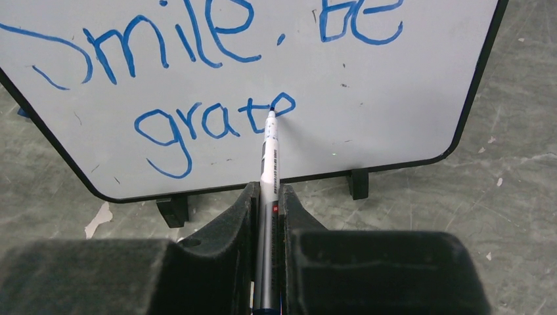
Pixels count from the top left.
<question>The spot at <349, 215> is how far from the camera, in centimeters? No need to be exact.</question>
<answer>25 cm</answer>
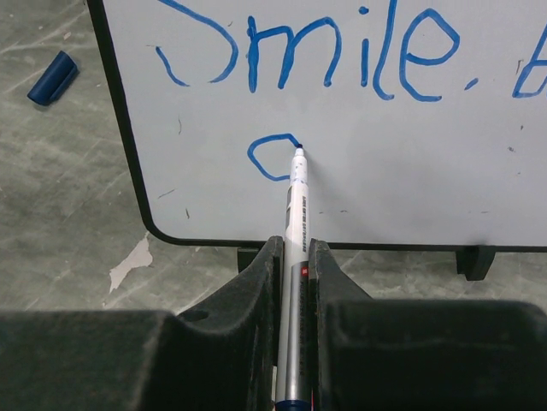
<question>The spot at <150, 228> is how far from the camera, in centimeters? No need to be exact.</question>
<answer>24 cm</answer>
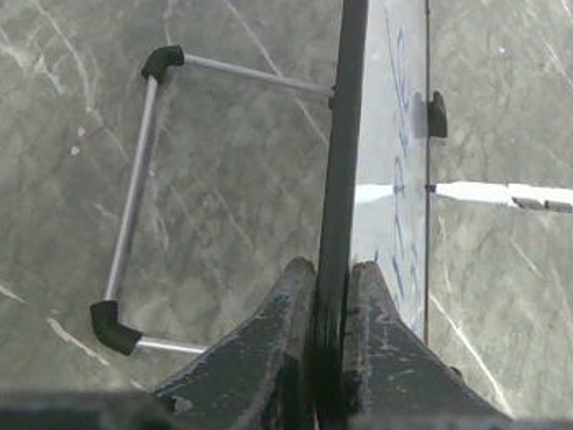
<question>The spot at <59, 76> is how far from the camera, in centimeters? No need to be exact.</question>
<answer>35 cm</answer>
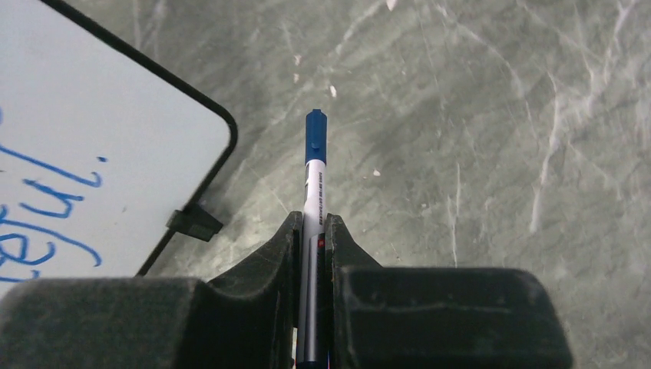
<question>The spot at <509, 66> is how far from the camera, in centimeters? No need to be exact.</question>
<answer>21 cm</answer>
